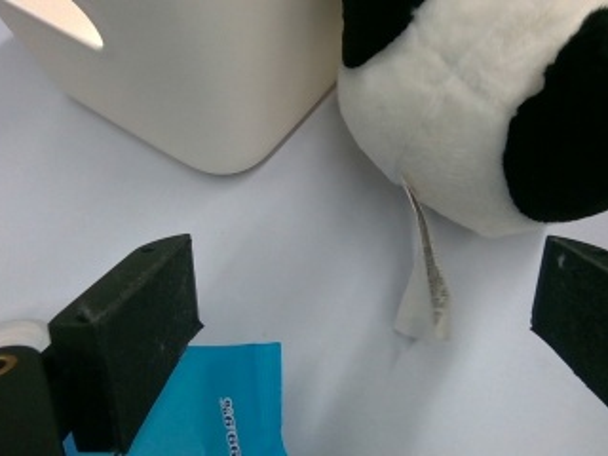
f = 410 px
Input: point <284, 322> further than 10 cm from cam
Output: yes
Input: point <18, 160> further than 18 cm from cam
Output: yes
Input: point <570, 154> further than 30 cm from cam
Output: no
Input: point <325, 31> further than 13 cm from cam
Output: yes
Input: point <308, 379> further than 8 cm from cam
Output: yes
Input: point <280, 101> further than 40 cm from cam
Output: no
